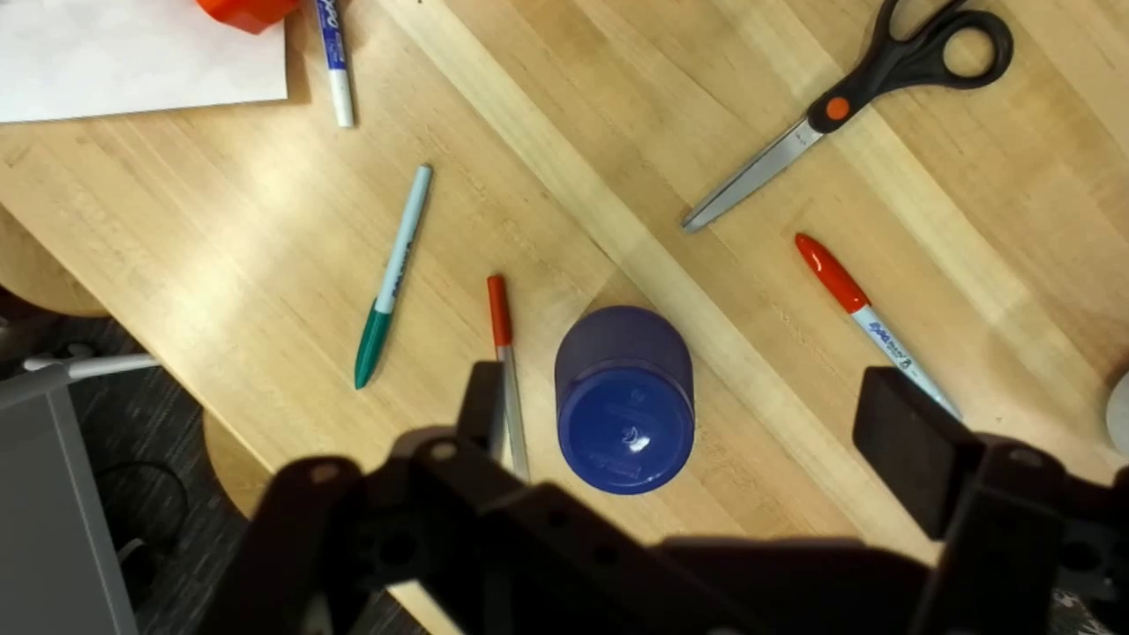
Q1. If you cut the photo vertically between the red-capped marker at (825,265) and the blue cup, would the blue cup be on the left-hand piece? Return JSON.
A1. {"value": "yes"}

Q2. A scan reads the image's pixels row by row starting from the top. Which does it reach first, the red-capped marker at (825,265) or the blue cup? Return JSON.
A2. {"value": "the red-capped marker"}

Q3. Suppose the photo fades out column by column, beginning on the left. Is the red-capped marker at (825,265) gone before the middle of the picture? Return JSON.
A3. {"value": "no"}

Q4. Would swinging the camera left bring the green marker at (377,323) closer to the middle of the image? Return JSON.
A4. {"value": "yes"}

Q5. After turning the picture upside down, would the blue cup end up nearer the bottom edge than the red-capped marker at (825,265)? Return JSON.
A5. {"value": "no"}

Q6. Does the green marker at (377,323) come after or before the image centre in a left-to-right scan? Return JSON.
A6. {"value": "before"}

